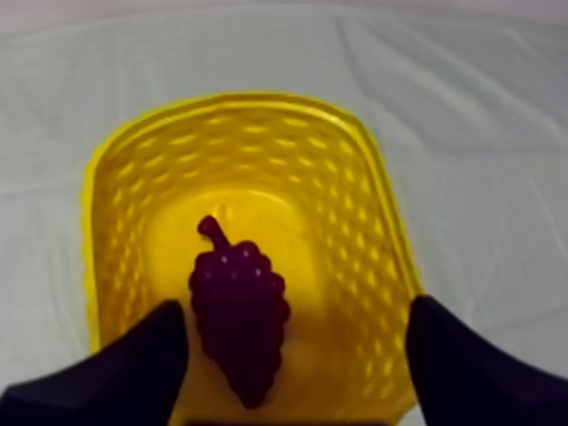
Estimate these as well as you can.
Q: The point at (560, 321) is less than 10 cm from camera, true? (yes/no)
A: no
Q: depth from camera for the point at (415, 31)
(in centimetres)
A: The camera is 46 cm from the point at (415, 31).
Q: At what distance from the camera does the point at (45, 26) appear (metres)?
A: I'd say 0.40 m.
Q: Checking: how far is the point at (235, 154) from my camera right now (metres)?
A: It's 0.32 m away.
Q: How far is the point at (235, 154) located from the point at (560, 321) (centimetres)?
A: Around 33 cm.
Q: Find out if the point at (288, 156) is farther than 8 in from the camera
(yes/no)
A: yes
